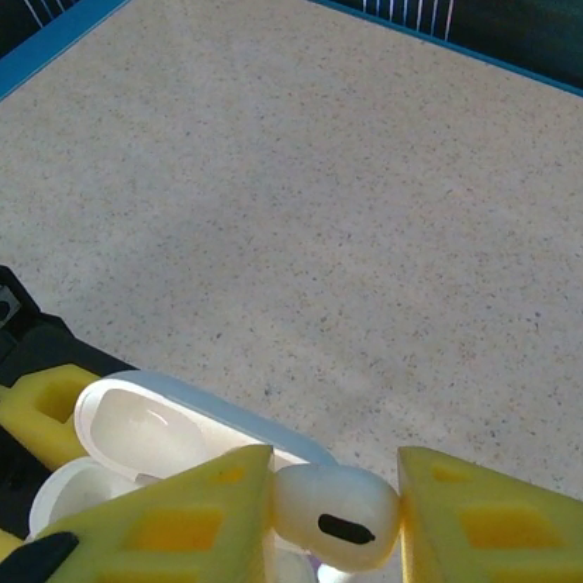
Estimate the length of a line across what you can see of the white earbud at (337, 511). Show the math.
Actual size ~ 1.6 cm
Endpoints: (337, 465), (337, 569)
Size in the image = 569 - 465 = 104 px
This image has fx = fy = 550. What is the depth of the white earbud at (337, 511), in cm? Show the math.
Distance = focal length * actual size / size in the image = 550 * 1.6 / 104 = 8.5 cm
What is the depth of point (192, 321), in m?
0.46
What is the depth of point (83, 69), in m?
0.63
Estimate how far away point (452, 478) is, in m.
0.08
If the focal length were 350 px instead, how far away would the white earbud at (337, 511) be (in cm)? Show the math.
Distance = focal length * actual size / size in the image = 350 * 1.6 / 104 = 5.4 cm
